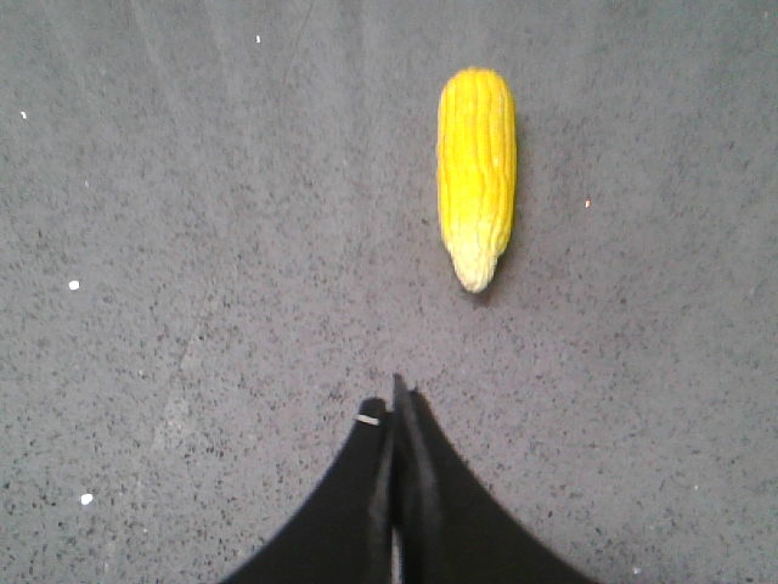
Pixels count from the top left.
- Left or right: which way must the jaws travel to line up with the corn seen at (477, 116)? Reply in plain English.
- The corn is positioned to the gripper's right.
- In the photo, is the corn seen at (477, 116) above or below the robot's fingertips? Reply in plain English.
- In the photo, the corn seen at (477, 116) is above the robot's fingertips.
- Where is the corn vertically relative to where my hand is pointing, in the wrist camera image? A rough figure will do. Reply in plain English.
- Viewed through the wrist-mounted camera, the corn is displaced vertically from the gripper's boresight by 33 millimeters up.
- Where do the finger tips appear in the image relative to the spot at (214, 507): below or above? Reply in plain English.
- In the image, the finger tips are above the spot at (214, 507).
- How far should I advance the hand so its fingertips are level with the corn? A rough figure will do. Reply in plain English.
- The approach depth from the fingertips to the corn is about 294 millimeters.
